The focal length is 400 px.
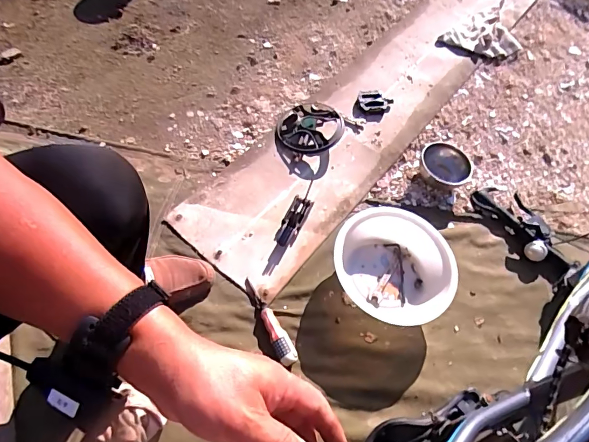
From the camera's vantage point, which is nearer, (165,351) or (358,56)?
(165,351)

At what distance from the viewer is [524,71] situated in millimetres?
1226

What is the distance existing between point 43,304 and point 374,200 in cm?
80.4

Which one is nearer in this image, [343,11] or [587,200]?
[587,200]

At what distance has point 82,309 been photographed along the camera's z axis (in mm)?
286

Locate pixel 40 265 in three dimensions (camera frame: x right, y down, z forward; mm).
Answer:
(-179, 31, 283)

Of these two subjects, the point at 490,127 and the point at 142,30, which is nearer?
the point at 490,127

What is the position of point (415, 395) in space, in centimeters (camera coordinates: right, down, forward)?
(23.1, 33.4, 77.1)

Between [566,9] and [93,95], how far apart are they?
1.537m

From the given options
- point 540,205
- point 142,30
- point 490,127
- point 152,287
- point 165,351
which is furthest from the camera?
point 142,30

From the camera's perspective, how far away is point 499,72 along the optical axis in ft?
3.985

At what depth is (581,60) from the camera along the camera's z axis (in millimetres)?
1276

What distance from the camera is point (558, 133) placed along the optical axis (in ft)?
3.713

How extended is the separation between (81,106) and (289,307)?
77.2 cm

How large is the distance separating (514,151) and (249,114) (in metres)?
0.725

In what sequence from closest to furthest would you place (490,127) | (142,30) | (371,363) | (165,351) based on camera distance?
1. (165,351)
2. (371,363)
3. (490,127)
4. (142,30)

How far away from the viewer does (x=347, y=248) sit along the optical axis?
0.886 meters

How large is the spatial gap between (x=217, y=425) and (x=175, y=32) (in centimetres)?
127.9

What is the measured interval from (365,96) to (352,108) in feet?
0.170

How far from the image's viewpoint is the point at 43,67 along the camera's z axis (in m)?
1.122

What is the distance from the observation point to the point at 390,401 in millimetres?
763

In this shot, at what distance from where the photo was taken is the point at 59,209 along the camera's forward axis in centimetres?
31.2

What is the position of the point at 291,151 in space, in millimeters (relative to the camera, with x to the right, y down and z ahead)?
(-7, -176, 1014)
